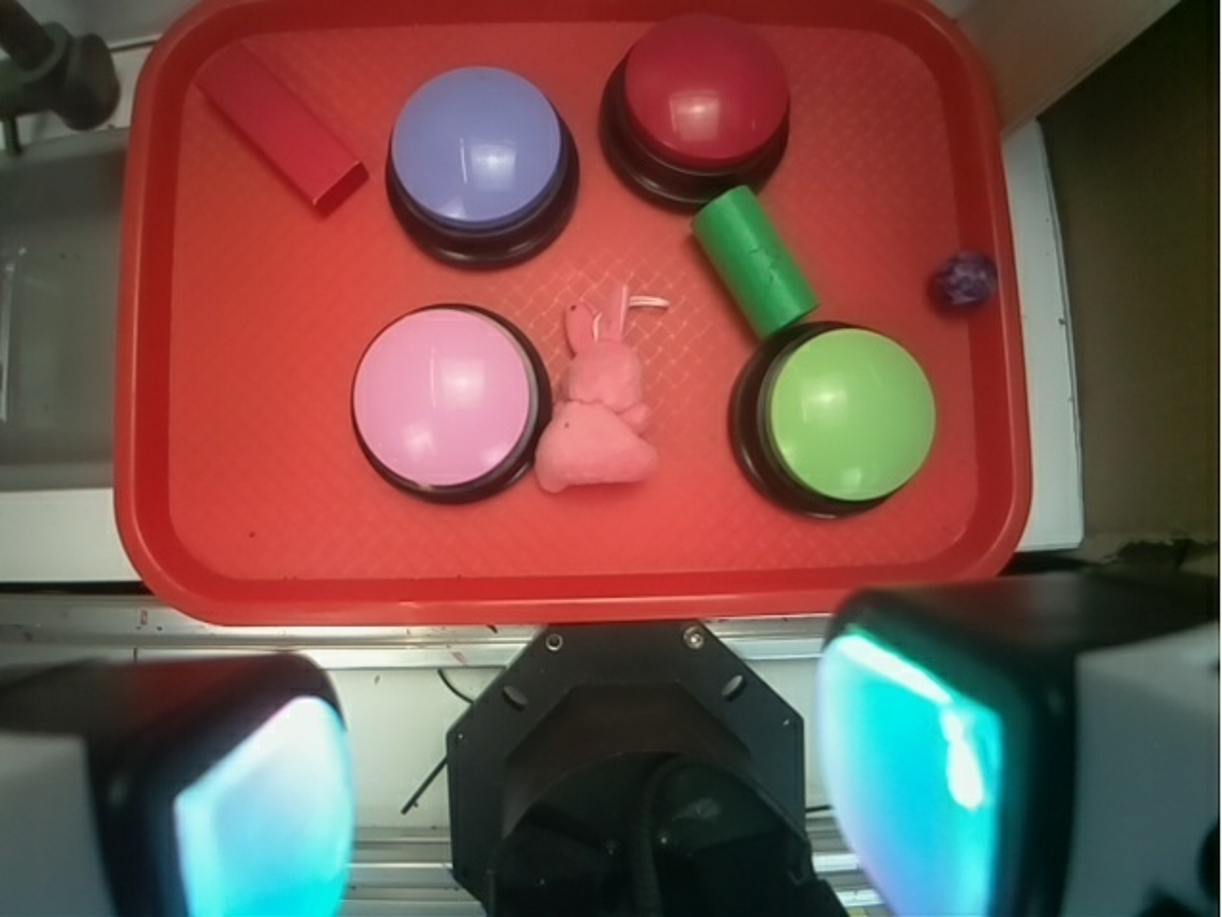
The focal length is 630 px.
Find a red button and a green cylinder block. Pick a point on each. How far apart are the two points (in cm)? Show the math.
Red button: at (699, 98), depth ≈ 25.0 cm
Green cylinder block: at (751, 260), depth ≈ 25.9 cm
Offset across the image ≈ 6.8 cm
Depth offset = 25.9 - 25.0 = 0.9 cm
Total distance = √(offset across the image² + depth offset²) = √(6.8² + 0.9²) = 6.9 cm
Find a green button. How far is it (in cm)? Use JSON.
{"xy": [844, 409], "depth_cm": 25.1}
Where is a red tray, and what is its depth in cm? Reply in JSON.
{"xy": [191, 554], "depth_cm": 27.1}
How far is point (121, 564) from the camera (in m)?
0.27
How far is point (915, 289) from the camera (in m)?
0.29
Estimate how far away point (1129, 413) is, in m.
0.26
